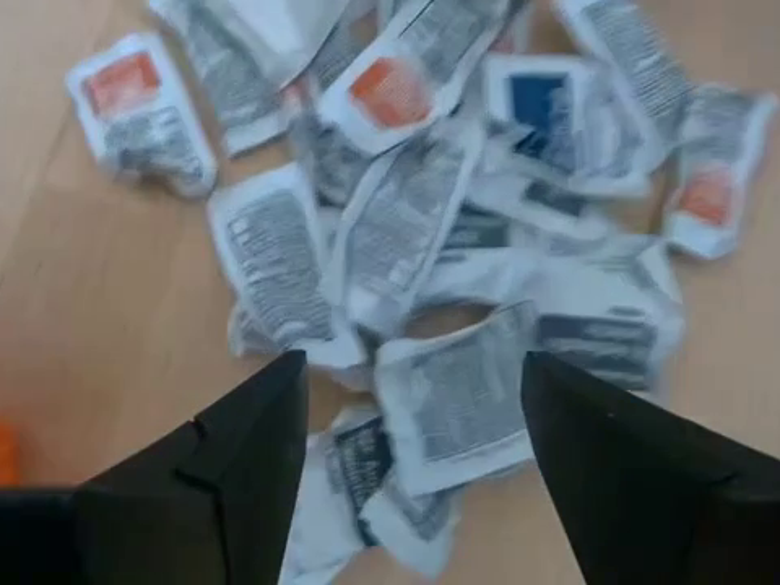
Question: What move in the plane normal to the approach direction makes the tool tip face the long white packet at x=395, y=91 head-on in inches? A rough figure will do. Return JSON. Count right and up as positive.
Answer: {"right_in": 0, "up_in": 2}

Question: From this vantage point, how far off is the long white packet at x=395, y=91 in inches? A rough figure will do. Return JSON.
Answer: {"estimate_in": 6}

